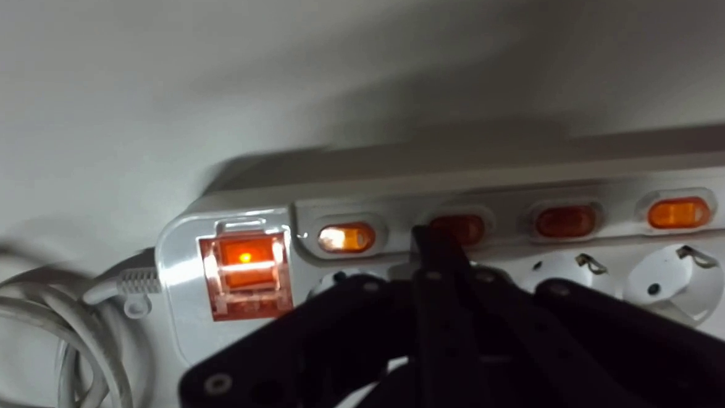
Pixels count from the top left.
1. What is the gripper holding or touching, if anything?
It doesn't seem to be holding anything, but its dark tip is over or against one of the small red switches.
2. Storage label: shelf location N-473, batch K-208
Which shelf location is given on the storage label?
N-473
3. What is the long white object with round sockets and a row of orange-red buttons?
a power strip
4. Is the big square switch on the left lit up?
Yes, the big square switch on the left is glowing orange.
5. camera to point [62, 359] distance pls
About 0.222 m.
